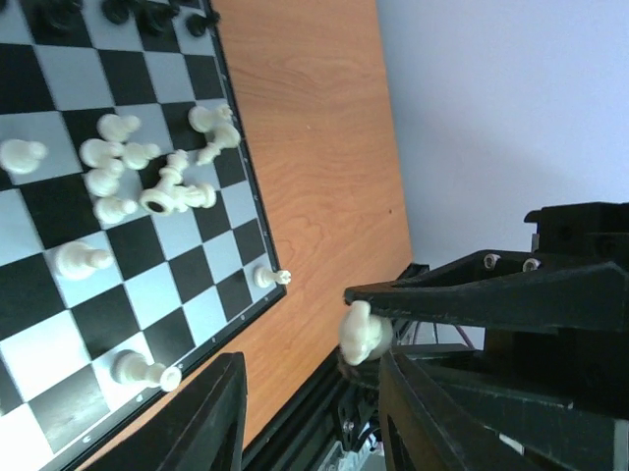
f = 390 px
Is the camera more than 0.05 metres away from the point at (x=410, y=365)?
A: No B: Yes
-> B
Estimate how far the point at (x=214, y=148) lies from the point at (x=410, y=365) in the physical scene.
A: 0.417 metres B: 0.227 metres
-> B
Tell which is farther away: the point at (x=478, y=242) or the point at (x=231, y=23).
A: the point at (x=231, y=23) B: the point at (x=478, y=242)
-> B
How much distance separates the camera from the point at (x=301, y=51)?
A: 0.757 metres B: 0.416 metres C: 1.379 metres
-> B
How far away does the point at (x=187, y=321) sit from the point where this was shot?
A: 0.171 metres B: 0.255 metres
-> B
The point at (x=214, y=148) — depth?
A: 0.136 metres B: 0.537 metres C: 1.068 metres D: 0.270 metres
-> D
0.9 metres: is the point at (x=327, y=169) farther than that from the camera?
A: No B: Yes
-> A
